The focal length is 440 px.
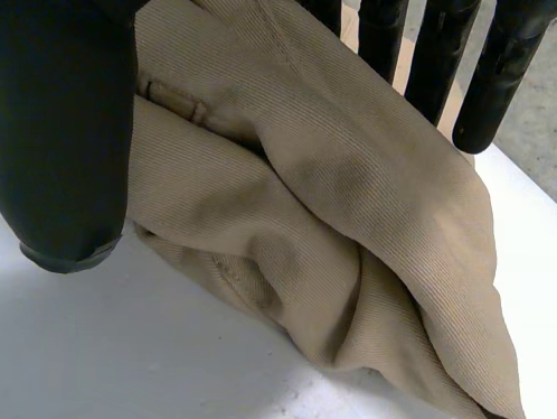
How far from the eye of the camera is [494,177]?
43.0 cm

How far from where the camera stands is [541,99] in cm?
54.4

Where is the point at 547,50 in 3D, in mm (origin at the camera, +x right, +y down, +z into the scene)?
(338, -200, 534)

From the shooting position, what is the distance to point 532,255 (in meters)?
0.31

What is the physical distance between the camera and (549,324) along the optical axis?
243 mm

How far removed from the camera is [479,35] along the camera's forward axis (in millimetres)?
580

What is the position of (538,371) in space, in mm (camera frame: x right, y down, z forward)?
(122, 76, 198)

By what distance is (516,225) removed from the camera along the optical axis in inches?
13.58

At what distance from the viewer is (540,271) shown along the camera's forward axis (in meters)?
0.30

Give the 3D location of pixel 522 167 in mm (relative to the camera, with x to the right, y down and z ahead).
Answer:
(326, -56, 568)

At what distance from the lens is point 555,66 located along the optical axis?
0.53 meters

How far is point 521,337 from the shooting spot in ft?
0.70
